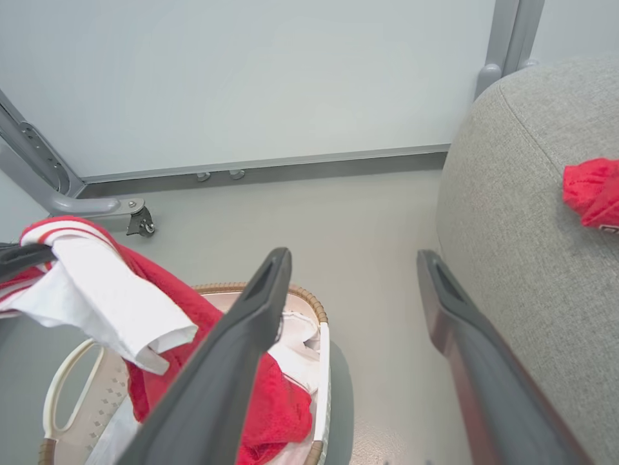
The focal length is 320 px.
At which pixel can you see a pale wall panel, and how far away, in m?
[251,84], 0.604 m

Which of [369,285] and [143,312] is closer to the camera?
[143,312]

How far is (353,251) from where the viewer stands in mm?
599

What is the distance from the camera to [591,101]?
0.726 feet

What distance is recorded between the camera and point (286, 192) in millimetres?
756

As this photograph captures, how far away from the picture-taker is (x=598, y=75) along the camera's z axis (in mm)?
237

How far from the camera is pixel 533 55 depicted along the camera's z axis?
506 mm

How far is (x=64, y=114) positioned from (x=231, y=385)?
2.775 ft

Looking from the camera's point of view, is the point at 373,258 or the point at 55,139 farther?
the point at 55,139

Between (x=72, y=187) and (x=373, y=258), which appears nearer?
(x=373, y=258)

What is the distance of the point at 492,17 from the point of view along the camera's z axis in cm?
47.5

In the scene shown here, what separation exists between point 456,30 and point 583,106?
36.1cm

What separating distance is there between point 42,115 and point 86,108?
10.7 centimetres

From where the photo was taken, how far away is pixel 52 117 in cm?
70.3

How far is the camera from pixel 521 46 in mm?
499

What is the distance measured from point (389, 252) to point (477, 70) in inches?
14.28

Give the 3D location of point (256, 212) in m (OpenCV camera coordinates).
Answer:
(-0.116, -0.044, 0.728)

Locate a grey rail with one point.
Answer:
[264,164]

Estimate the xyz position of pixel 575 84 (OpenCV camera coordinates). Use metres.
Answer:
(0.224, -0.125, 0.241)
